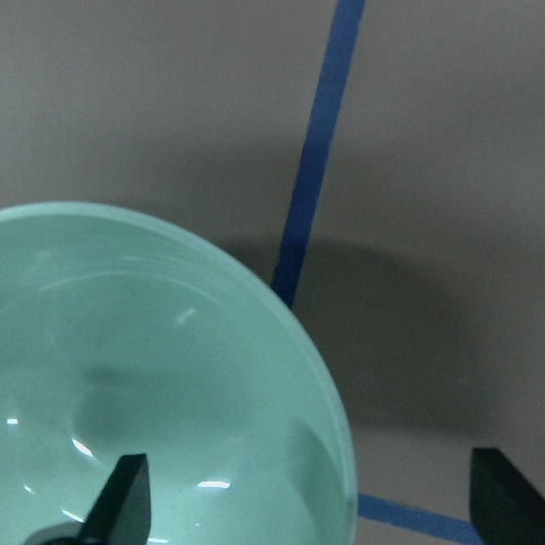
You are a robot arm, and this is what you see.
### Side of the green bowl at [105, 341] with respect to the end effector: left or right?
I'm going with left.

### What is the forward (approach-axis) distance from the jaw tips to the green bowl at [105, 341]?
0.039 meters more.

